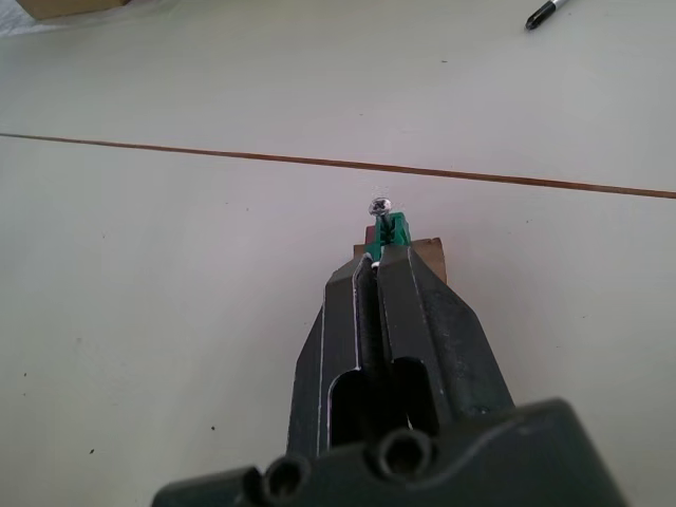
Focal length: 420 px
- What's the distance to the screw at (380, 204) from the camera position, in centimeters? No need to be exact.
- about 12 centimeters
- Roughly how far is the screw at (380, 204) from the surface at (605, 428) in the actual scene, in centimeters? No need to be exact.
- about 8 centimeters
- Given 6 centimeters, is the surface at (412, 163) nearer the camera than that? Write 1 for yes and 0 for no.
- 0
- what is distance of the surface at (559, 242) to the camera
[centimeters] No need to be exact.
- about 12 centimeters
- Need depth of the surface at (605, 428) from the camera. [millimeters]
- about 93 millimeters
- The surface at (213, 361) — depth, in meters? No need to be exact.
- about 0.14 meters
